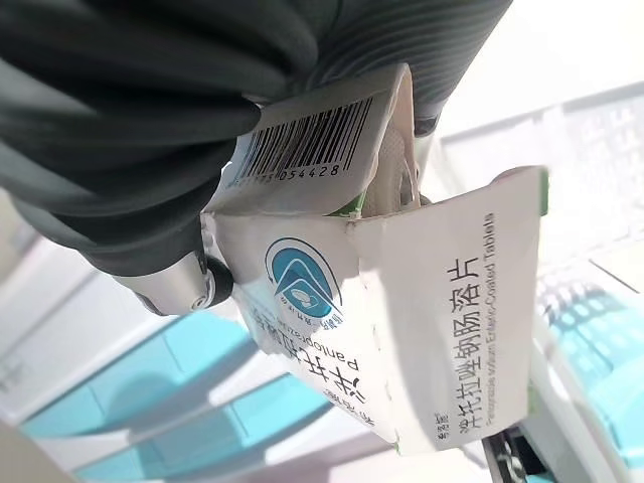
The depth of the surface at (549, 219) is 25 cm.
